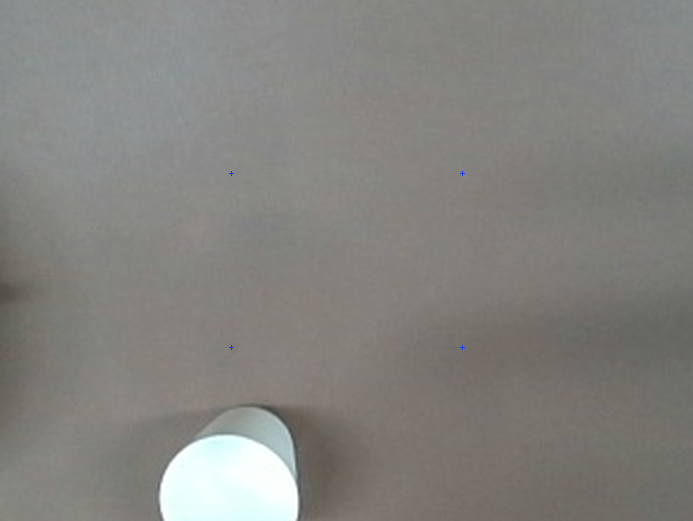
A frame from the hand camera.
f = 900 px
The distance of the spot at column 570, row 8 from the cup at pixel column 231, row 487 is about 330mm.
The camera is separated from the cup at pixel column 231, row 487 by 485mm.
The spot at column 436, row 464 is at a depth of 567mm.
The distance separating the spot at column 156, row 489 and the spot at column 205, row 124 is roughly 235mm.
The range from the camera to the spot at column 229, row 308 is 556mm.
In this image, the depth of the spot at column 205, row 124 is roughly 539mm.
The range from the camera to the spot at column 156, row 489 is 576mm.
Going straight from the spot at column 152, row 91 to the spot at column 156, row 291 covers 121mm.
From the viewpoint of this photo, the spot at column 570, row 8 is 523mm away.
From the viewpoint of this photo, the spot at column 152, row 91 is 537mm away.
